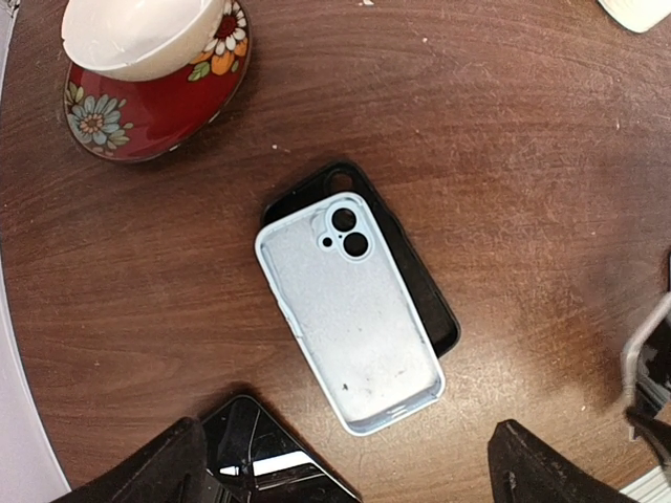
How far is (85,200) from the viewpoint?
8.74 inches

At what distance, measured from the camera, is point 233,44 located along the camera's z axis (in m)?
0.210

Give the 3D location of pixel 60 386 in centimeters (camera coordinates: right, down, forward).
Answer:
(-24.9, 10.9, 22.7)

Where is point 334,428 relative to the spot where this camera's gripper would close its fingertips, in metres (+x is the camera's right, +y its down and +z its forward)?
(-0.008, 0.070, 0.150)

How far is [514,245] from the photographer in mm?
244

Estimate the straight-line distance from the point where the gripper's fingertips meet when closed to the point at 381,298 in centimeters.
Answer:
13.6

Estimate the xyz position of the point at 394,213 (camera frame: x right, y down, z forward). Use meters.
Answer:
(0.034, -0.033, 0.237)

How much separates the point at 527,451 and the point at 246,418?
21.0 cm

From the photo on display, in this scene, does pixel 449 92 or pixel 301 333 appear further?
pixel 449 92

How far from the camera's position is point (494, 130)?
23.9cm

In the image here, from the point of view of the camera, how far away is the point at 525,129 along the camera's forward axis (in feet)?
0.789

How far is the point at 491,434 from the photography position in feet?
0.827

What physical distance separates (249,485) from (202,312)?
0.144 metres

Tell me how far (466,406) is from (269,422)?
5.89 inches

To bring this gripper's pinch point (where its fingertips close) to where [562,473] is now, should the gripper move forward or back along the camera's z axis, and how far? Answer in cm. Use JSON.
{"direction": "back", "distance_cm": 3.4}

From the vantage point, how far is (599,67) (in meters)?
0.243

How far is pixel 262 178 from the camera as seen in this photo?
0.231 meters

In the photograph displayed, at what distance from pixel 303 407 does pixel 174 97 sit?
243 mm

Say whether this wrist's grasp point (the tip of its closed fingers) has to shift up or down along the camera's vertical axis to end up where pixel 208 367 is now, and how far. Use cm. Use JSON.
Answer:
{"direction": "down", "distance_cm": 2.3}

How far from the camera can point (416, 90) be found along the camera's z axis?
0.767 feet

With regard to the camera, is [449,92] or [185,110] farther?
[449,92]

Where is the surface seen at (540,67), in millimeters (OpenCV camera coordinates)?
(168, -167, 239)

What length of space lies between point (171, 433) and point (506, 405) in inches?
10.17

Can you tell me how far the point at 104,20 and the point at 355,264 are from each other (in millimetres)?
254
